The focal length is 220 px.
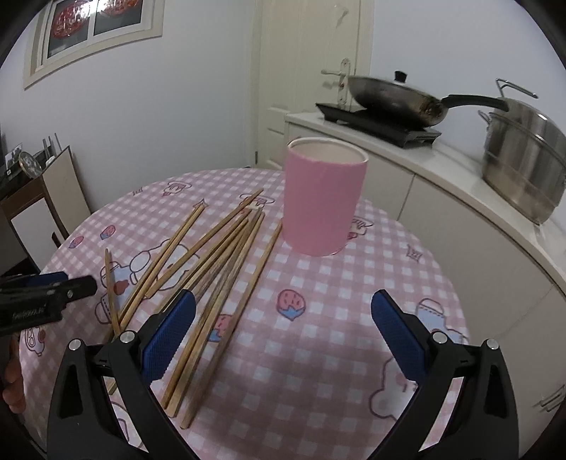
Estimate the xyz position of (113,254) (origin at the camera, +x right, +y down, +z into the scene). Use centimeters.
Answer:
(-21.4, 2.9, 21.6)

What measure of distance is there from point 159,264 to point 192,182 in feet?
0.650

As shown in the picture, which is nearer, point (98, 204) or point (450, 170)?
point (450, 170)

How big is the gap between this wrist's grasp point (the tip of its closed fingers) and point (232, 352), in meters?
0.074

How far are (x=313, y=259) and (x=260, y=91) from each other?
1.517 meters

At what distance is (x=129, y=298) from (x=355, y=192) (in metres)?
0.245

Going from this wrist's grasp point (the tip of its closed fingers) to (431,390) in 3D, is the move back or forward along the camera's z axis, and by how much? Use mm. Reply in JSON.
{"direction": "back", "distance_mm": 88}

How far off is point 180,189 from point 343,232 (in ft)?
0.904

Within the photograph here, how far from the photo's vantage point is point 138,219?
0.897 feet

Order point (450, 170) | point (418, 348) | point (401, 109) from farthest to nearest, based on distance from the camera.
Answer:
1. point (401, 109)
2. point (450, 170)
3. point (418, 348)

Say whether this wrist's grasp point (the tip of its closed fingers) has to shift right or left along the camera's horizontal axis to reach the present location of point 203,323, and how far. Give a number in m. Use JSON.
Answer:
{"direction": "left", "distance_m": 0.067}

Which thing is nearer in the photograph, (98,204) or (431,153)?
(431,153)

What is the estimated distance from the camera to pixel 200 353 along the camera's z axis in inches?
5.67

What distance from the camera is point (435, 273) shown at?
21.8 centimetres

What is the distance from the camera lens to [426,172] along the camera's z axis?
32.4cm

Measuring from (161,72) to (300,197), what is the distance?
57.78 inches

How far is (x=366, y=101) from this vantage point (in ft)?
1.585

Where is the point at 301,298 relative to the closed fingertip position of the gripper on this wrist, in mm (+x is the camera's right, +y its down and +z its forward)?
(16, 25, 66)

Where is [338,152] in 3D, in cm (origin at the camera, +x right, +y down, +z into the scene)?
(6.4, -9.0, 23.4)

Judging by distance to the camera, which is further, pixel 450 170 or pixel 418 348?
pixel 450 170

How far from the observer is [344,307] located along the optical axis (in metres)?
0.188

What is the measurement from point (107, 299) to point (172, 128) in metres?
1.448

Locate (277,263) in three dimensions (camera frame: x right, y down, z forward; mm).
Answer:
(-5, 34, 228)

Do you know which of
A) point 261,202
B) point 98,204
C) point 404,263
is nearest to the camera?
point 404,263

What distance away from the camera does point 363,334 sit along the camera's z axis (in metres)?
0.165

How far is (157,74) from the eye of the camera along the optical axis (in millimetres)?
956

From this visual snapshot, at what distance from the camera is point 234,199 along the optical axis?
32.2cm
